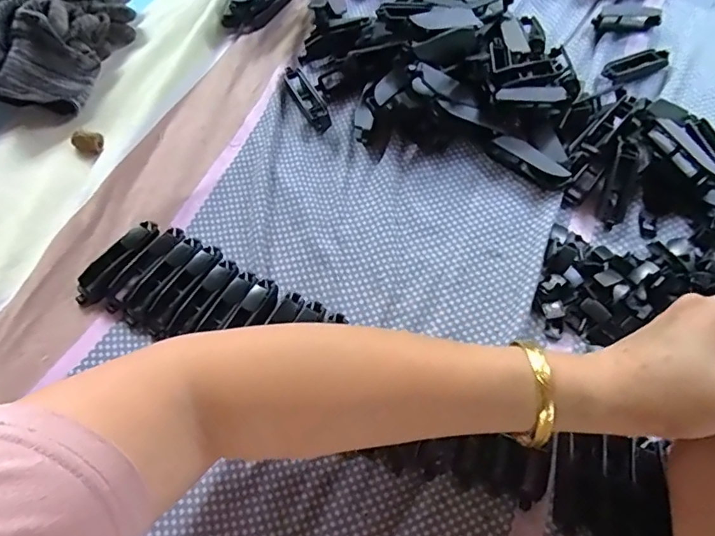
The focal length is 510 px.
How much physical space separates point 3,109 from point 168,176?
177mm

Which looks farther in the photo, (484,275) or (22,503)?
(484,275)

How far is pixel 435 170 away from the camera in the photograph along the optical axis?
1.406ft

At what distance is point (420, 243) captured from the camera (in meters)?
0.40

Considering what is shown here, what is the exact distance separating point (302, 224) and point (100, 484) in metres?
0.24

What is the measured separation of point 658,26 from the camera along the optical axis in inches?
20.42

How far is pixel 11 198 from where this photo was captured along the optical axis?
0.42m

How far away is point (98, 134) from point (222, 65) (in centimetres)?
13.1

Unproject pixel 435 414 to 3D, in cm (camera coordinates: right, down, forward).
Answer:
(3.9, 7.4, 25.7)

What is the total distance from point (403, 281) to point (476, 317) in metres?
0.06

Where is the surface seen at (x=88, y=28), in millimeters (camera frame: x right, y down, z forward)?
(-256, -227, 477)

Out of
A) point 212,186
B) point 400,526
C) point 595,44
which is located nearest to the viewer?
point 400,526

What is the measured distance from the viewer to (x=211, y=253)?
14.90 inches

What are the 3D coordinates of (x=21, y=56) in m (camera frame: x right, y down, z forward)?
(-0.295, -0.186, 0.439)

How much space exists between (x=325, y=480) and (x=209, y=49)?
405 millimetres

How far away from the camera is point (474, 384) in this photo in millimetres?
250

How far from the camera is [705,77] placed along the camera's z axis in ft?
1.59

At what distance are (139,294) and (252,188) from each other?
12.1cm

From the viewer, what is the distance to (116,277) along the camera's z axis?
0.36 meters

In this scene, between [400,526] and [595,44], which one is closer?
[400,526]

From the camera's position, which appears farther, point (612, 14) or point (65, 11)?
point (612, 14)

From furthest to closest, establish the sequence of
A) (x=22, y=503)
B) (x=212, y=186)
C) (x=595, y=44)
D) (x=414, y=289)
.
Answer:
(x=595, y=44) → (x=212, y=186) → (x=414, y=289) → (x=22, y=503)

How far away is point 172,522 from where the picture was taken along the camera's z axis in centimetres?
30.4
